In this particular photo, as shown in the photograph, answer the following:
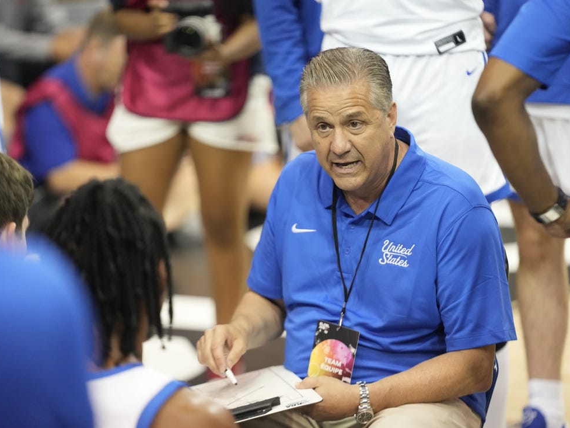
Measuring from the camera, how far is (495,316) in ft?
14.6

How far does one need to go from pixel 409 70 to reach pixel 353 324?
1027 mm

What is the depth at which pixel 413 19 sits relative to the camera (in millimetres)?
5397

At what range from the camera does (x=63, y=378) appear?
195cm

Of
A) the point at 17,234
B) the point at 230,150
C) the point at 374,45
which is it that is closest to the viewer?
the point at 17,234

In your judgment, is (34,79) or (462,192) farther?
(34,79)

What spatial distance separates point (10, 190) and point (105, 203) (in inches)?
8.4

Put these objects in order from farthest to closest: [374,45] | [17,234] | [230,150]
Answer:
1. [230,150]
2. [374,45]
3. [17,234]

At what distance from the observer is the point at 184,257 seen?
11.1 m

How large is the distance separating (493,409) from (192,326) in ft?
12.1

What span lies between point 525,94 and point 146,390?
174 cm

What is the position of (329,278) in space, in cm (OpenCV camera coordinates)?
(11, 16, 480)

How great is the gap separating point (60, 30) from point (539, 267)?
700 cm

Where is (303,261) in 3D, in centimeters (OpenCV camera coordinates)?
(5, 12, 487)

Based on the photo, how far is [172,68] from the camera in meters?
7.33

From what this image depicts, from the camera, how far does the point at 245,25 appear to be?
23.6 ft

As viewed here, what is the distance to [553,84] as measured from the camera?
20.0ft

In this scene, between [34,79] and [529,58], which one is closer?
[529,58]

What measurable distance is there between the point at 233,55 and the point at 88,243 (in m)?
3.19

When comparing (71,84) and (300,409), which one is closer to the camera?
(300,409)

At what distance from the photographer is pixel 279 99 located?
19.9 feet

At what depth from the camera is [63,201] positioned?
4.21 m

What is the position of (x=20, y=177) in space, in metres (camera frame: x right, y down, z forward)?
(-0.57, -0.08, 4.23)
